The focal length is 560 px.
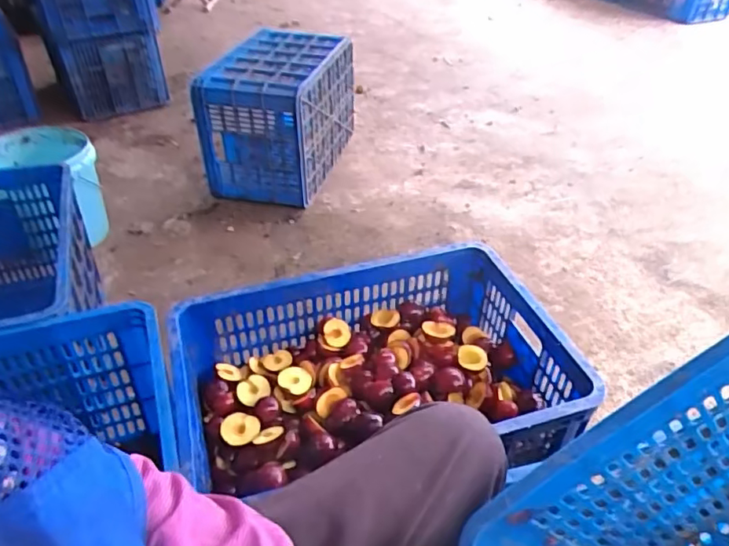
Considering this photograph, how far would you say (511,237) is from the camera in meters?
1.485

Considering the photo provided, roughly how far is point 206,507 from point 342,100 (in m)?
1.589

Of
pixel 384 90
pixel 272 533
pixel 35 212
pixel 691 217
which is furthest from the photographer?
pixel 384 90

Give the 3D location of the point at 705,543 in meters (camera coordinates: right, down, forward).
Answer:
(0.383, 0.305, 0.626)

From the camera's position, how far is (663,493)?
562mm

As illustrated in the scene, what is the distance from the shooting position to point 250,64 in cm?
162.5

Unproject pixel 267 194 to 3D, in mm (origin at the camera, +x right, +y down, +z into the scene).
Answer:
(-283, -230, 1624)

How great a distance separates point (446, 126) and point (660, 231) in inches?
34.18

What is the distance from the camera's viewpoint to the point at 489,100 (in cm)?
224.2

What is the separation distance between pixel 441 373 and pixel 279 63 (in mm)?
1195

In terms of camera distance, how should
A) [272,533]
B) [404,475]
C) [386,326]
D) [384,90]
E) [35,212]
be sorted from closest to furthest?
[272,533], [404,475], [386,326], [35,212], [384,90]

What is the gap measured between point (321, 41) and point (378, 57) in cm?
106.6

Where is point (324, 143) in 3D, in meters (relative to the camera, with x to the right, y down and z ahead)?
(-0.124, -0.399, 1.706)

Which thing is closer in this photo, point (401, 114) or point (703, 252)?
point (703, 252)

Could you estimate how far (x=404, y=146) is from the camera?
1980 mm

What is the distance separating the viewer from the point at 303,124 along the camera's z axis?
1.531 metres

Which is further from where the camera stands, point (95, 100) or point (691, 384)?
point (95, 100)

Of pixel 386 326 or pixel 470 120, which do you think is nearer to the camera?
pixel 386 326

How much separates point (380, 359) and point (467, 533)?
1.309 ft

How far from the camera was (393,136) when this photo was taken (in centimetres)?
202.5

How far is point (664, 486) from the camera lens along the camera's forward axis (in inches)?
21.94

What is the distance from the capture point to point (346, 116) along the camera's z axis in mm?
1889

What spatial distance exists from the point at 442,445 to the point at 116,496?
30.3cm
